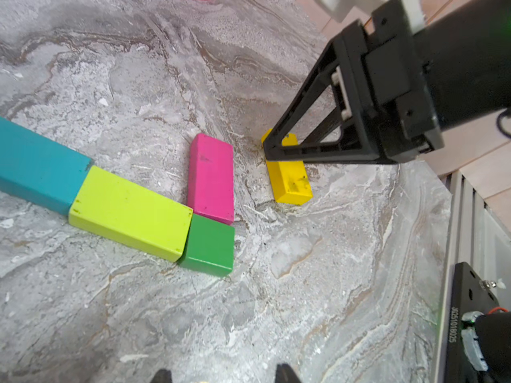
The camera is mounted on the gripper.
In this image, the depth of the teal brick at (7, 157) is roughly 0.12 m.
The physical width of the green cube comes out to 0.03 m.
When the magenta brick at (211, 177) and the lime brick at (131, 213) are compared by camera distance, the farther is the magenta brick.
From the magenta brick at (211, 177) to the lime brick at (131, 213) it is 0.06 m.
